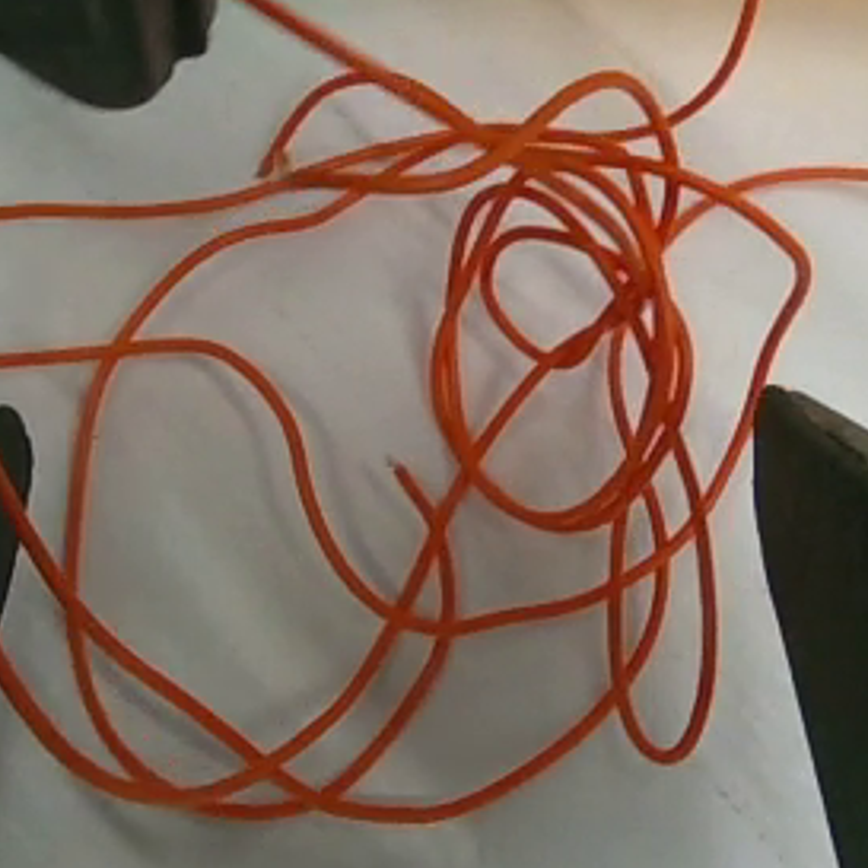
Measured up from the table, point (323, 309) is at 0.0 centimeters.
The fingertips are 2.5 centimeters off the table.
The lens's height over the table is 17.0 centimeters.
